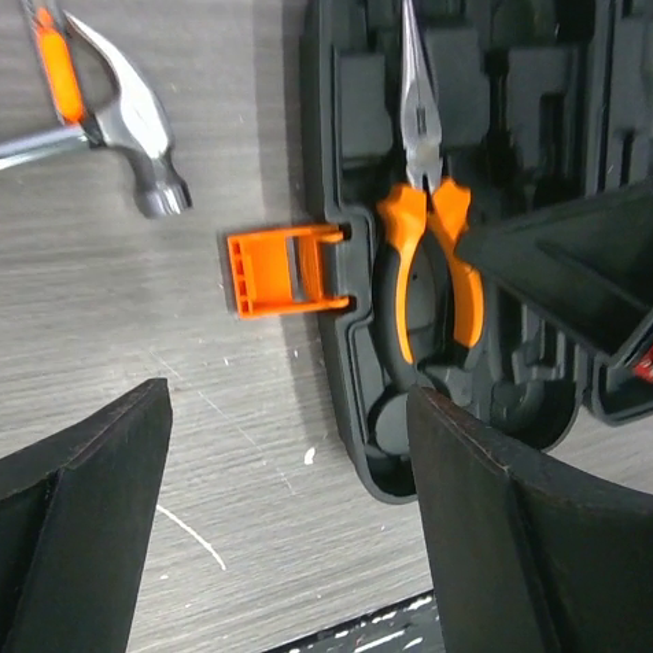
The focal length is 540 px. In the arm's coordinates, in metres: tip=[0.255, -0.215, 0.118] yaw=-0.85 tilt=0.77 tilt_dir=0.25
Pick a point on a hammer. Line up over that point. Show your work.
Hammer: at (132, 126)
Going straight down, the gripper lands at: (197, 325)
Offset right in the picture ≈ -0.027 m
Offset up in the picture ≈ 0.078 m
Picture right, in the arm's axes = (cos(yaw), sin(yaw)) = (cos(-0.85), sin(-0.85)) = (0.660, -0.751)
Picture up, in the arm's axes = (-sin(yaw), cos(yaw)) = (0.751, 0.660)
Move = offset right × picture right + offset up × picture up = -0.027 × (0.660, -0.751) + 0.078 × (0.751, 0.660) = (0.041, 0.072) m
New position = tip + move = (0.255, -0.215) + (0.041, 0.072) = (0.296, -0.143) m
Distance to move = √(0.041² + 0.072²) = 0.083 m
Lined up before the move (within 0.02 m)? 0.083 ≥ 0.02, so no
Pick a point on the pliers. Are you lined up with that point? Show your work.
Pliers: at (430, 202)
Going straight down, the gripper lands at: (197, 325)
Offset right in the picture ≈ 0.094 m
Offset up in the picture ≈ 0.055 m
Picture right, in the arm's axes = (cos(yaw), sin(yaw)) = (cos(-0.85), sin(-0.85)) = (0.660, -0.751)
Picture up, in the arm's axes = (-sin(yaw), cos(yaw)) = (0.751, 0.660)
Move = offset right × picture right + offset up × picture up = 0.094 × (0.660, -0.751) + 0.055 × (0.751, 0.660) = (0.103, -0.034) m
New position = tip + move = (0.255, -0.215) + (0.103, -0.034) = (0.358, -0.249) m
Distance to move = √(0.103² + (-0.034)²) = 0.108 m
Lined up (within 0.02 m)? 0.108 ≥ 0.02, so no
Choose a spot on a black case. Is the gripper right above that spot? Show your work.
Black case: at (571, 99)
Going straight down, the gripper lands at: (197, 325)
Offset right in the picture ≈ 0.175 m
Offset up in the picture ≈ 0.105 m
Picture right, in the arm's axes = (cos(yaw), sin(yaw)) = (cos(-0.85), sin(-0.85)) = (0.660, -0.751)
Picture up, in the arm's axes = (-sin(yaw), cos(yaw)) = (0.751, 0.660)
Move = offset right × picture right + offset up × picture up = 0.175 × (0.660, -0.751) + 0.105 × (0.751, 0.660) = (0.194, -0.062) m
New position = tip + move = (0.255, -0.215) + (0.194, -0.062) = (0.449, -0.277) m
Distance to move = √(0.194² + (-0.062)²) = 0.204 m
Lined up (within 0.02 m)? 0.204 ≥ 0.02, so no
